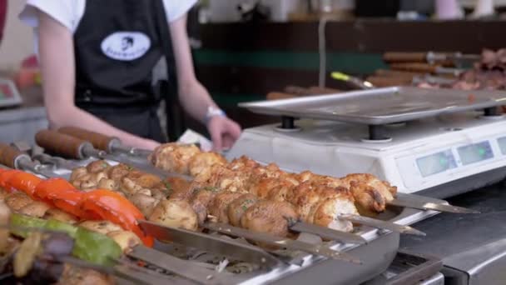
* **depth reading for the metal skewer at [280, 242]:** 0.94 m
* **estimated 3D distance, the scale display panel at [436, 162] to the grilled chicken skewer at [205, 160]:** 0.28 m
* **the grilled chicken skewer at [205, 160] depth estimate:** 1.21 m
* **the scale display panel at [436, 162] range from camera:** 1.19 m
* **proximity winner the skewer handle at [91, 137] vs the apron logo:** the skewer handle
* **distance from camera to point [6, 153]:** 1.27 m
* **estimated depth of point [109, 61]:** 1.76 m
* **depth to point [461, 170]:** 1.20 m
